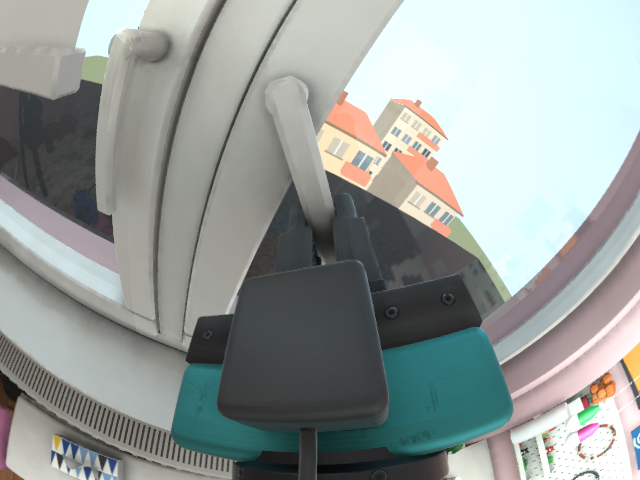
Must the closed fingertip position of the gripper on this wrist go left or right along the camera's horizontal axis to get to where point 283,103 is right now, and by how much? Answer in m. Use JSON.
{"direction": "left", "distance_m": 0.019}

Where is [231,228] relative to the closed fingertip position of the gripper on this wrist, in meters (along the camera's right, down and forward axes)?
(-0.071, 0.007, 0.020)

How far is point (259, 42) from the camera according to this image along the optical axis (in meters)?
0.11

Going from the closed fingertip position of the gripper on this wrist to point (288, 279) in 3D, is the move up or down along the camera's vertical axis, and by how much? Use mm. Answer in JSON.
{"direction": "down", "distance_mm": 25}

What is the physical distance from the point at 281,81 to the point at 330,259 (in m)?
0.10

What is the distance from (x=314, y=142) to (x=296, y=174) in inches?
0.70

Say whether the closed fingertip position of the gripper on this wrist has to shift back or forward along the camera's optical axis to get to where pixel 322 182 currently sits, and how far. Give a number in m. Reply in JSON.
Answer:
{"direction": "back", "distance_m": 0.040}

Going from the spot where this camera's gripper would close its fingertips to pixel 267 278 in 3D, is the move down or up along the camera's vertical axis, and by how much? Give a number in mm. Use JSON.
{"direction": "down", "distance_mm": 25}

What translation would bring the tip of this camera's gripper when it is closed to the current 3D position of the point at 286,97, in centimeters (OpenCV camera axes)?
(-1.7, -4.4, -6.8)

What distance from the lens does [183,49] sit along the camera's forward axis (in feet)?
0.31

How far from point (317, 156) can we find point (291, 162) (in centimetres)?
1.2

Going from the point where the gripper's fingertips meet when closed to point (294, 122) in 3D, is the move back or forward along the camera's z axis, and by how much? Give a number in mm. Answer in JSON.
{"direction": "back", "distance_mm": 61}

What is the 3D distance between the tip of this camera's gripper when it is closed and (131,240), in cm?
18.2

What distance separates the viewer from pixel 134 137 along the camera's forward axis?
0.12 metres

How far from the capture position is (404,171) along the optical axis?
22.26 metres

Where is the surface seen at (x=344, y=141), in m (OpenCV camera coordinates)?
(1.746, -7.018, 16.366)

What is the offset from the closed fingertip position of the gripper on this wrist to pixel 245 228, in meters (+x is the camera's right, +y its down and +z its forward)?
(-0.059, 0.007, 0.020)

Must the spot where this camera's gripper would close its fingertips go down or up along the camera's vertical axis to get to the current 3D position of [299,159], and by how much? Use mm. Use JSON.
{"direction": "up", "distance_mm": 22}

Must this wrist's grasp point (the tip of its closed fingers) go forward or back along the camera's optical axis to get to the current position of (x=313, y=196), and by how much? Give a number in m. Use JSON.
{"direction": "back", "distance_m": 0.037}

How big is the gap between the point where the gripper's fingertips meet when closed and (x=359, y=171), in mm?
17757
